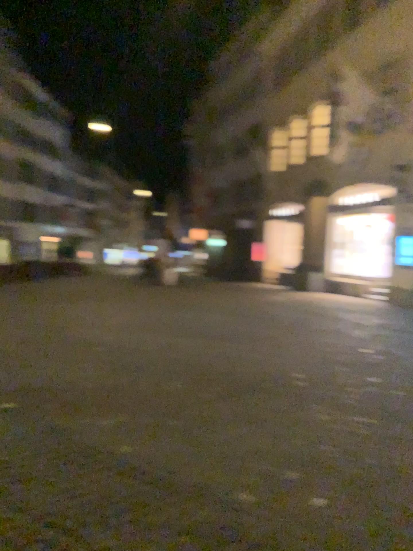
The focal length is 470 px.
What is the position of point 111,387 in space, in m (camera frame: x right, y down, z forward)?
(-0.96, 1.21, 4.77)

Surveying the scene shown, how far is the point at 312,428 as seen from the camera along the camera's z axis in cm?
387

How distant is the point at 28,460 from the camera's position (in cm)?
326

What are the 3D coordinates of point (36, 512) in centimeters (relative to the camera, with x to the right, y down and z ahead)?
(-96, 138, 264)

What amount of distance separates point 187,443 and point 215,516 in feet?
3.11

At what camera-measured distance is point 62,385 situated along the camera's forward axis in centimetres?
480

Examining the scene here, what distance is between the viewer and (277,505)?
2736mm

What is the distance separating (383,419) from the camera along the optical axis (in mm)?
4066

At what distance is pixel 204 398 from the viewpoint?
454 cm

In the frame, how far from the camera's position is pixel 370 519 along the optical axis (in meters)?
2.64

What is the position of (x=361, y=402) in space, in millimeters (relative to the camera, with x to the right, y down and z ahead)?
(1502, 1282, 4488)

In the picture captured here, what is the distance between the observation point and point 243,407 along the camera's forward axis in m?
4.33

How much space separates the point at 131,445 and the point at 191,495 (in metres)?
0.81

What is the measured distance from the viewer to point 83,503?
272 cm
